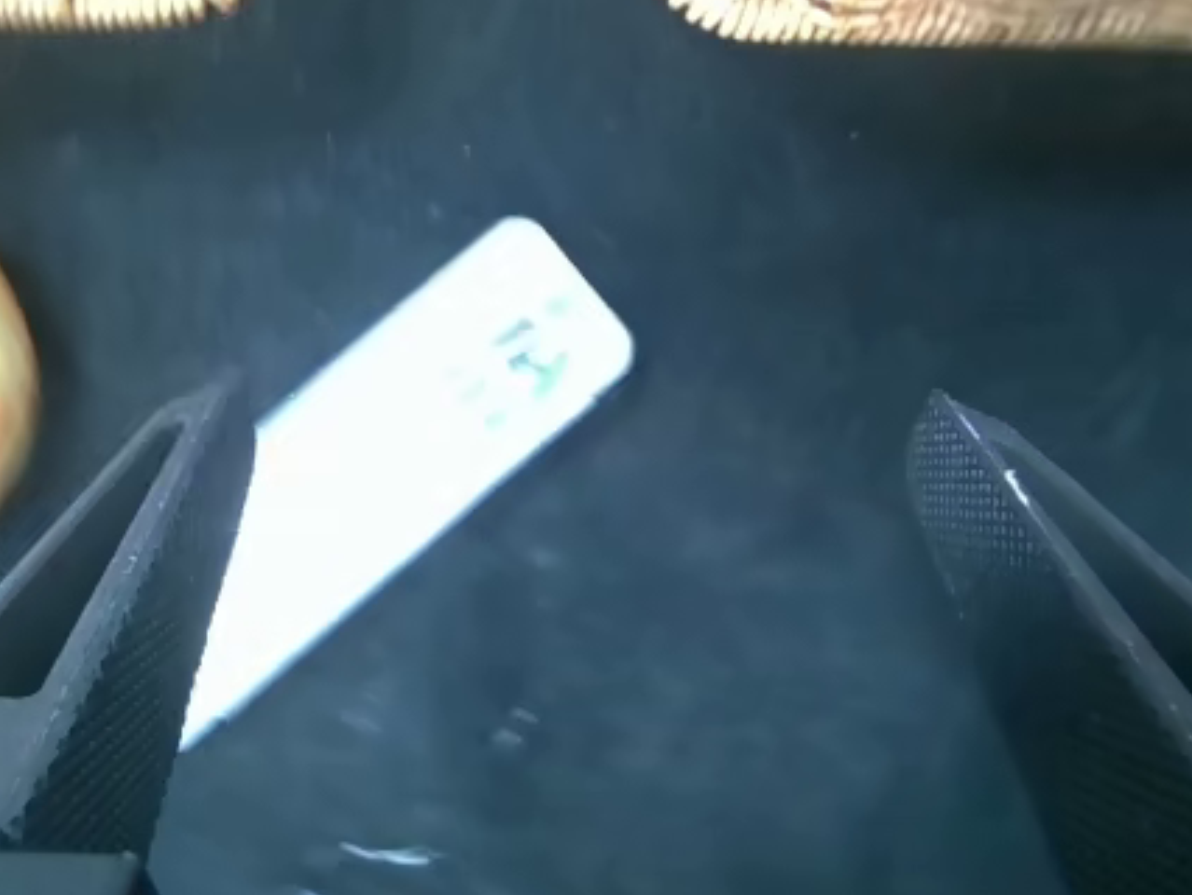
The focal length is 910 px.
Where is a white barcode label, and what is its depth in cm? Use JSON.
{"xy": [491, 359], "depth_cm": 17.5}
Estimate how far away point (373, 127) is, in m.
0.178
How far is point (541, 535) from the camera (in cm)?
18.2
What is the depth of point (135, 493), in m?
0.104
